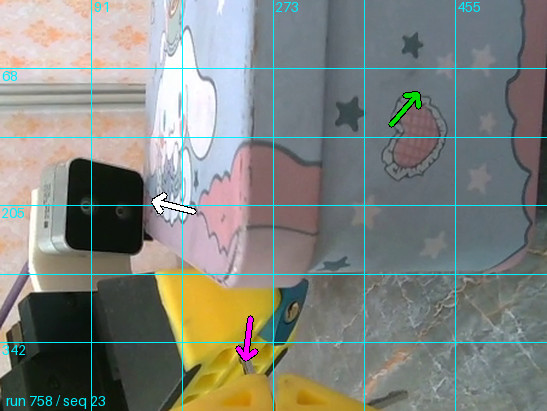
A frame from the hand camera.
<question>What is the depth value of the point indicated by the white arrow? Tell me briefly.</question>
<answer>Approximately 7.6in.</answer>
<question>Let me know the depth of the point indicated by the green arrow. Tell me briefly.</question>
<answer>Estimated at 3.9in.</answer>
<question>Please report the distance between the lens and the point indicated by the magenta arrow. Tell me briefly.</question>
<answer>The point indicated by the magenta arrow sits about 6.3in away.</answer>
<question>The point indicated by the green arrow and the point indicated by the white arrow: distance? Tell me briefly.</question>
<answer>Looks like 4.9in.</answer>
